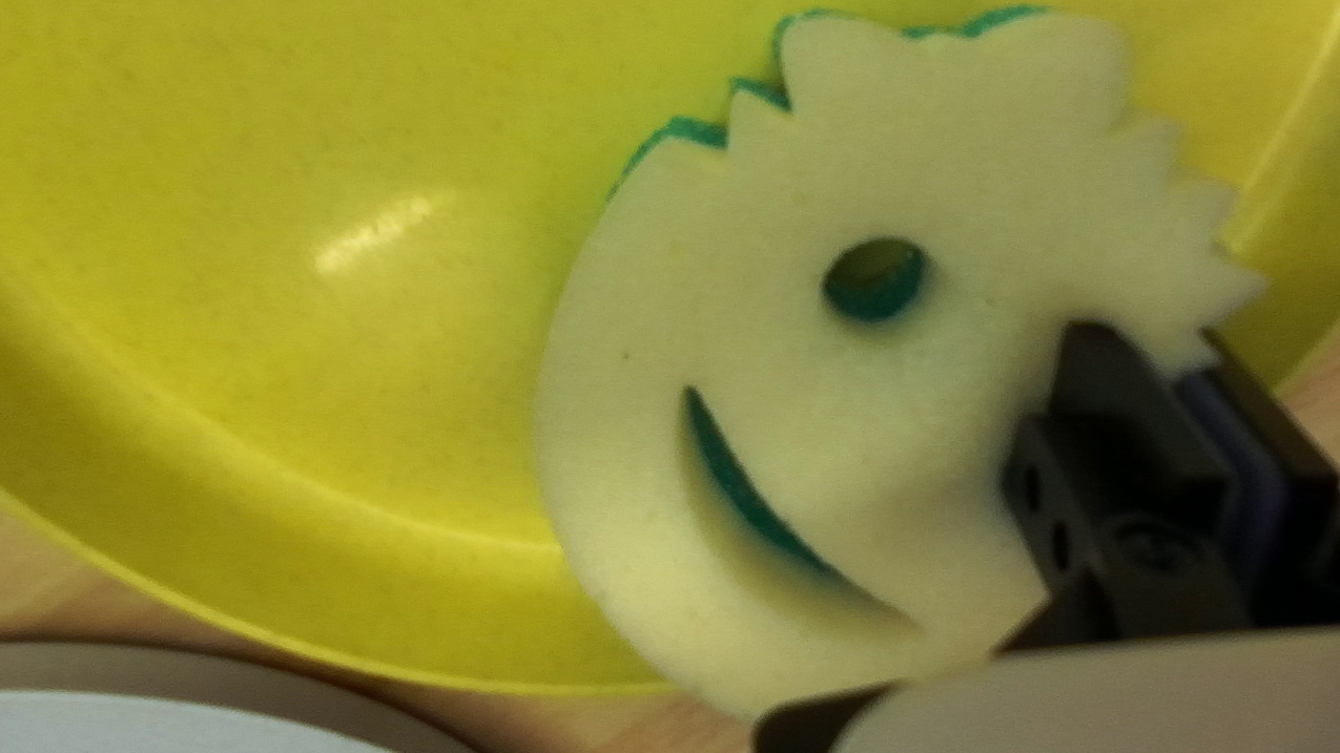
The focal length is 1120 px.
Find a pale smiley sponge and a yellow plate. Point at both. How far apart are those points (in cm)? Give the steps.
Pale smiley sponge: pixel (963, 185), depth ≈ 14.2 cm
Yellow plate: pixel (164, 133), depth ≈ 15.7 cm
Offset across the image ≈ 10.9 cm
Depth offset = 15.7 - 14.2 = 1.5 cm
Distance = √(offset across the image² + depth offset²) = √(10.9² + 1.5²) = 11.0 cm
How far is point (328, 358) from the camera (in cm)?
18.2
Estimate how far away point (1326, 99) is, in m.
0.187
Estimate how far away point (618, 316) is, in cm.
14.7
